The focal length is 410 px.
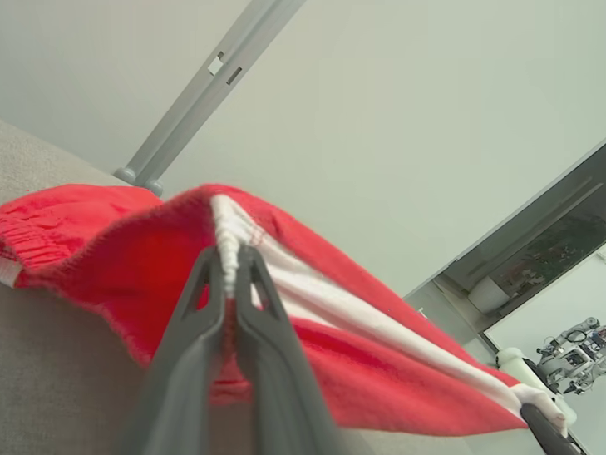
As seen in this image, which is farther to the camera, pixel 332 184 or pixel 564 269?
pixel 564 269

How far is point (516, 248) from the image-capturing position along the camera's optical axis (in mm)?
4528

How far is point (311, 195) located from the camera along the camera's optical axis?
0.96 meters

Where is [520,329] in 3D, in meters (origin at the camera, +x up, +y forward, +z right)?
(-0.951, 4.196, 1.983)

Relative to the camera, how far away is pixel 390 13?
755 mm

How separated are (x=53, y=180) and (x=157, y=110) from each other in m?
0.41

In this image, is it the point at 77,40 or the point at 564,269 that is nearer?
the point at 77,40

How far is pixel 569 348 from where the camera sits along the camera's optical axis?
3685 mm

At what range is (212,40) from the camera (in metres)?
0.63

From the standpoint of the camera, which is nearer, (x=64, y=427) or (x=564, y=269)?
(x=64, y=427)

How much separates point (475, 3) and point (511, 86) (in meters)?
0.25

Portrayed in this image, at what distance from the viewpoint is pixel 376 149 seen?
953 millimetres

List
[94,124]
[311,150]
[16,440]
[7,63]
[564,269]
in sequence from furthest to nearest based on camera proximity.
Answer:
1. [564,269]
2. [311,150]
3. [94,124]
4. [7,63]
5. [16,440]

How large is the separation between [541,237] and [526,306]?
27.89 inches

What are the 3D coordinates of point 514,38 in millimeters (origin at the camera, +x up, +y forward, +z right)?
(378, 912, 415)

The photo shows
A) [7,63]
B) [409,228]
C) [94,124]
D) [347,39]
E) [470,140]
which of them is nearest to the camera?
[7,63]

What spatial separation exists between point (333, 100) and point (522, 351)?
4.02 meters

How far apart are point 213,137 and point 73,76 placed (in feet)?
0.87

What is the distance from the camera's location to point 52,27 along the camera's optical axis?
51.4 cm

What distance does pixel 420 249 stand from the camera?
1292 millimetres

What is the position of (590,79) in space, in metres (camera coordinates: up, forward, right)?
(0.348, 1.095, 0.666)

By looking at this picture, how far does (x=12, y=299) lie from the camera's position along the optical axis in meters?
0.18

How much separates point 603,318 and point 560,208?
1.12m
